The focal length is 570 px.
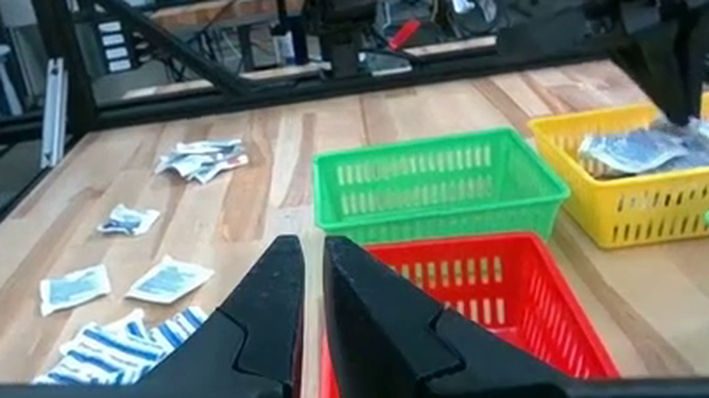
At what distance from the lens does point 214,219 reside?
1.596 ft

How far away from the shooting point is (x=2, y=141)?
749mm

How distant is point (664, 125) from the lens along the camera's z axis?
17.00 inches

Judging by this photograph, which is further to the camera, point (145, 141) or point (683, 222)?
point (145, 141)

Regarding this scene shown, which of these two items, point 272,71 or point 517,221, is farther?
point 272,71

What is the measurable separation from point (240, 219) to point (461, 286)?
0.738 feet

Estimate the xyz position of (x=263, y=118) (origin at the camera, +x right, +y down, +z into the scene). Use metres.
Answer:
(-0.114, -0.100, 0.702)

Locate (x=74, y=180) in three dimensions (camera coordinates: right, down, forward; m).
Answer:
(-0.309, -0.020, 0.596)

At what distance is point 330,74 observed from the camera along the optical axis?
0.766 m

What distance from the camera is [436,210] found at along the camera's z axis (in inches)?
13.61

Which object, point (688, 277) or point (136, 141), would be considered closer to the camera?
point (688, 277)

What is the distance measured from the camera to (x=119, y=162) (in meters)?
0.624

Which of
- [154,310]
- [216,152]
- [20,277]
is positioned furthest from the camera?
[216,152]

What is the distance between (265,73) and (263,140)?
22.0 centimetres

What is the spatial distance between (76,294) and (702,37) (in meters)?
0.442

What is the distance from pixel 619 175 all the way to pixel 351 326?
364 mm

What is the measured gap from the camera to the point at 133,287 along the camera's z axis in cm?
40.3

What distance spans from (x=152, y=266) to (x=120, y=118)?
0.389 meters

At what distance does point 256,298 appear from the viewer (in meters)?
0.079

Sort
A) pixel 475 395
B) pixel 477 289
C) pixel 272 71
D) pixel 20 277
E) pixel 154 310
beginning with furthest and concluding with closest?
pixel 272 71
pixel 20 277
pixel 154 310
pixel 477 289
pixel 475 395

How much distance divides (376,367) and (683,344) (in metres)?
0.291

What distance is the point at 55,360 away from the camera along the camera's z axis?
0.340 meters

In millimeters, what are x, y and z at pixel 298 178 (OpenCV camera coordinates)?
(-54, -19, 539)
